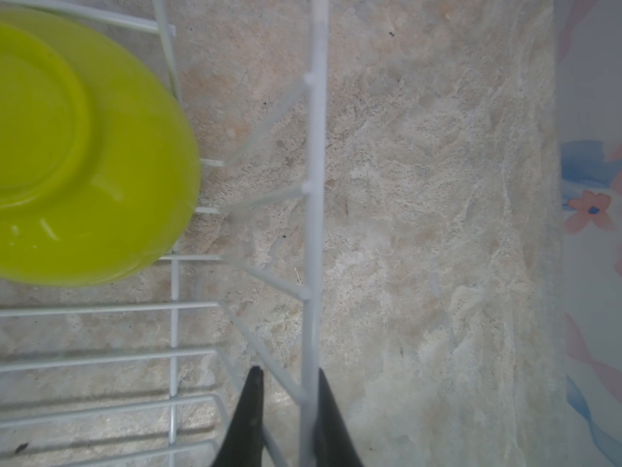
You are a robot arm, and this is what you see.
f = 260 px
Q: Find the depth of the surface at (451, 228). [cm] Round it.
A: 24 cm from the camera.
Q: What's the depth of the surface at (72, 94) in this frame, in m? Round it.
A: Approximately 0.07 m.
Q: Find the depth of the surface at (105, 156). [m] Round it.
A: Somewhere near 0.08 m.
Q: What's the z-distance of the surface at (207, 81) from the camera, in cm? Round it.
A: 17 cm or so.
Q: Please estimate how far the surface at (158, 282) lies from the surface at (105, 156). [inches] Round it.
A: Roughly 4 in in a straight line.
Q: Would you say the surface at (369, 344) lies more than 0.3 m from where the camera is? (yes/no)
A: No.
